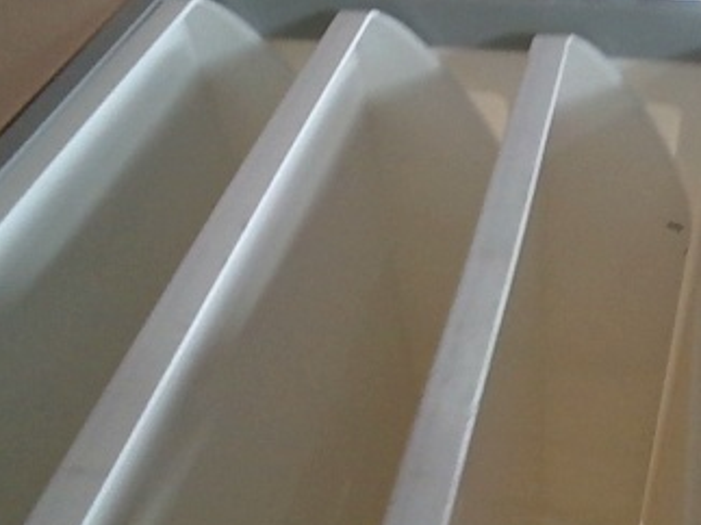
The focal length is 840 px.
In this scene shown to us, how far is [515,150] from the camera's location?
0.776ft

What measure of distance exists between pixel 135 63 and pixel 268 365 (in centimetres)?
11.2

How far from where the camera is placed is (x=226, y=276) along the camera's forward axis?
0.698ft

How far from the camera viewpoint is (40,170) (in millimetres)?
250

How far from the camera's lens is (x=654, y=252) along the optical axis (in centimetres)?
30.6

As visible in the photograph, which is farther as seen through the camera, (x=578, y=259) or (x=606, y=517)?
(x=606, y=517)

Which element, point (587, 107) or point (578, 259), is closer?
point (587, 107)

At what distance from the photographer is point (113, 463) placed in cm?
17.6

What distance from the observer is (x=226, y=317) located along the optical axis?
0.702 feet

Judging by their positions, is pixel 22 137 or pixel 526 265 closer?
pixel 526 265

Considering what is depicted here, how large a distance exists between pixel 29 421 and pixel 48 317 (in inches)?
1.15

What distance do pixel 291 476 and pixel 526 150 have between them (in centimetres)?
12.1

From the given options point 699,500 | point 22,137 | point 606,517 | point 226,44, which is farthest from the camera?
point 606,517

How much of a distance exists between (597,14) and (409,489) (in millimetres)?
177

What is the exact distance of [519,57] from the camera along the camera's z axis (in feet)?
0.94

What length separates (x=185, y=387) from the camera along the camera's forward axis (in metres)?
0.20

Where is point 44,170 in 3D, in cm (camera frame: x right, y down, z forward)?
(-8.5, -2.6, 25.0)

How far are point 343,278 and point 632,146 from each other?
0.359 feet

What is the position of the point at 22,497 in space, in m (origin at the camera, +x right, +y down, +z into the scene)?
(-0.089, 0.065, 0.241)

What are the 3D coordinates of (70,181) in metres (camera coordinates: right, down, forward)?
(-0.080, -0.024, 0.257)

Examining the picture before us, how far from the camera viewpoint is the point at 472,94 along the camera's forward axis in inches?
11.68

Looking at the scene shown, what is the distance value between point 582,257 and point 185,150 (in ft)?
0.49

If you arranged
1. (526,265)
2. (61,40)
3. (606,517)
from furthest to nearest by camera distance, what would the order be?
(606,517) > (61,40) > (526,265)
